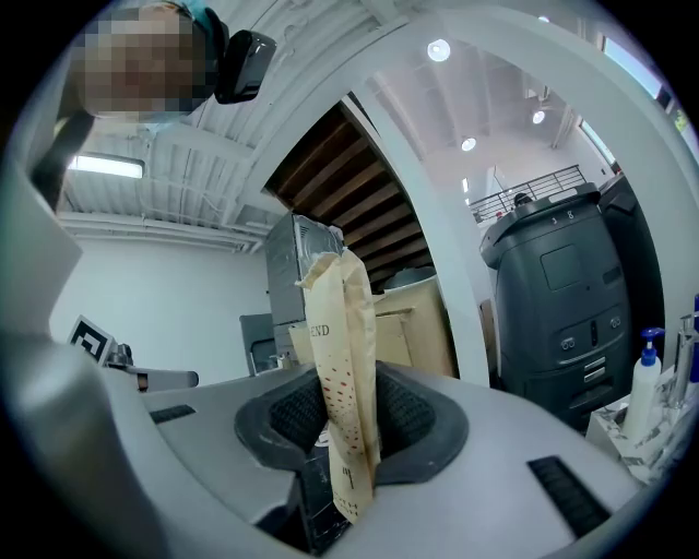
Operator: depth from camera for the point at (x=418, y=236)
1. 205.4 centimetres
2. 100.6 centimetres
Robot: 1.
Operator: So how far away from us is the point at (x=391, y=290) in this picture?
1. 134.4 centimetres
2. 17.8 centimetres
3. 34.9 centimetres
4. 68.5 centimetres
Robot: 1.
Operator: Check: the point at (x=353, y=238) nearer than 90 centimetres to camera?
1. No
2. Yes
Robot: 1.
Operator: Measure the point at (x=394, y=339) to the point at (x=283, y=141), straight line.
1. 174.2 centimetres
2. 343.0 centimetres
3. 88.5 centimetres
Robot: 1.
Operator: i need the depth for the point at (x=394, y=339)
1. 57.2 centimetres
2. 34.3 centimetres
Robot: 2.
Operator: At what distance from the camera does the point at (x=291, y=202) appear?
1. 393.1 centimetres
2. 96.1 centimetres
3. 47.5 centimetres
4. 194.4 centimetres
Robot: 4.
